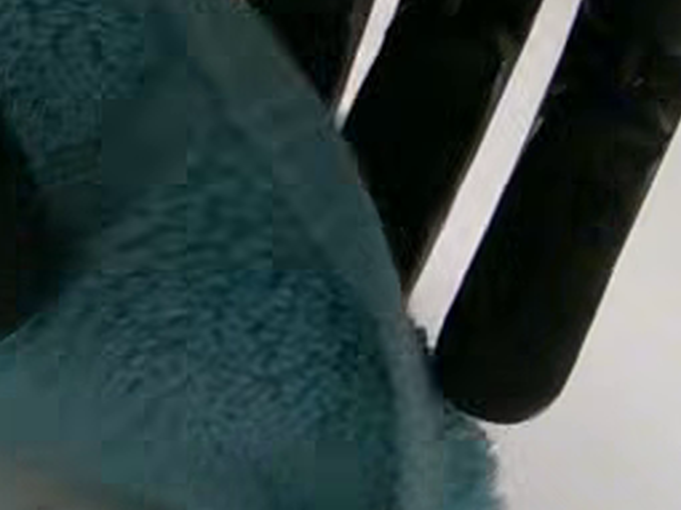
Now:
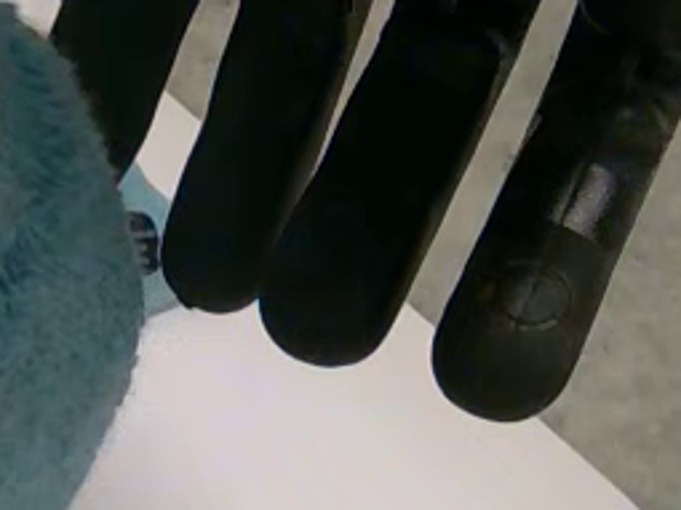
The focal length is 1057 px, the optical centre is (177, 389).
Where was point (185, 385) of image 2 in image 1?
out of view
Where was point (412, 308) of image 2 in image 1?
out of view
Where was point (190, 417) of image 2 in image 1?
out of view
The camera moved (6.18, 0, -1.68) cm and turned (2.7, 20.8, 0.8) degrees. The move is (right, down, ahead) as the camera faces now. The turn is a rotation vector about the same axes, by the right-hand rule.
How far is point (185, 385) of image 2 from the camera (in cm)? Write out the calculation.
Match in image 1: out of view, so can't triangulate
Depth by eye ≈ 37.1 cm
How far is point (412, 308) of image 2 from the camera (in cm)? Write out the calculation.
Match in image 1: out of view, so can't triangulate
Depth by eye ≈ 65.8 cm
